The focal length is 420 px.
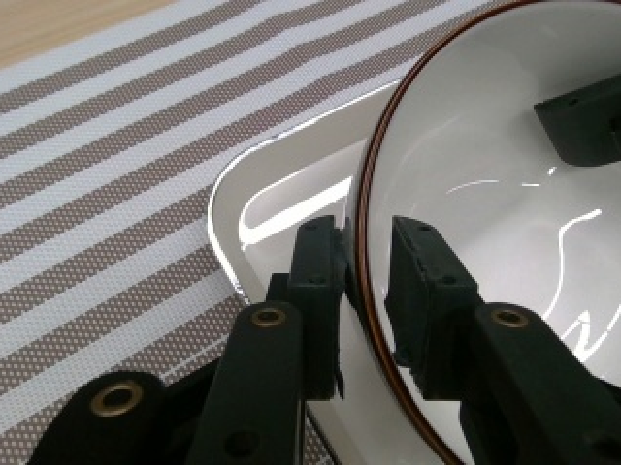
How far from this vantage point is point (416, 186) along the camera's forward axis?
0.428ft

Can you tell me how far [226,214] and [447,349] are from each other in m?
0.104

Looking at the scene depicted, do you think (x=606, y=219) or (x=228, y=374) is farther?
(x=606, y=219)

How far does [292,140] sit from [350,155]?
1.08 inches

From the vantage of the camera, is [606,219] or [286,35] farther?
[286,35]

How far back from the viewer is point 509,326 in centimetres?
6.6

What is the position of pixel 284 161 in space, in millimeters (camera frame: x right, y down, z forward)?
(-10, -28, 169)

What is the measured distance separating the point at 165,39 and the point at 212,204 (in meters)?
0.108

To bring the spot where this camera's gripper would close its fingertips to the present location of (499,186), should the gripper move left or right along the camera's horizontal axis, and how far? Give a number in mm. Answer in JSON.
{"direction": "right", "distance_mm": 52}

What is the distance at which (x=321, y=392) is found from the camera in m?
0.079

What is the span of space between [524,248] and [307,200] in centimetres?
8.5

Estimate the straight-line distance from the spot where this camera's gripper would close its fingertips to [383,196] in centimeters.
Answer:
2.0

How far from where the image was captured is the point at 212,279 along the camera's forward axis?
0.159 metres

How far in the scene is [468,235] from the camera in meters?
0.149

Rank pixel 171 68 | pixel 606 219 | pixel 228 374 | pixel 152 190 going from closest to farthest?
pixel 228 374, pixel 606 219, pixel 152 190, pixel 171 68

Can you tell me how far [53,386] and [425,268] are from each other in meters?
0.133

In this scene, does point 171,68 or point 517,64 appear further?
point 171,68

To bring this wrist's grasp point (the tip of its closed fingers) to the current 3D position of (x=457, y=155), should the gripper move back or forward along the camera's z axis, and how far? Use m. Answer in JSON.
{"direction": "forward", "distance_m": 0.019}

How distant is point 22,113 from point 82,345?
0.363ft

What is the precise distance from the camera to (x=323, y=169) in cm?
17.6

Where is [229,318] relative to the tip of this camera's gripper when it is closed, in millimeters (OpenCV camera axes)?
(-43, 23, 39)

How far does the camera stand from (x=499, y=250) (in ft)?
0.500

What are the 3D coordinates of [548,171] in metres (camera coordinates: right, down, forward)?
(0.081, -0.021, 0.140)

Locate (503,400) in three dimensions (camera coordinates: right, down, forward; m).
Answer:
(0.026, 0.023, 0.056)

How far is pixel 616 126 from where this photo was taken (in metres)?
0.093

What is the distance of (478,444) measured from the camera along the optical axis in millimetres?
67

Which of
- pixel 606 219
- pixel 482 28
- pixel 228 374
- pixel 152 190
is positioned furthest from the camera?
pixel 152 190
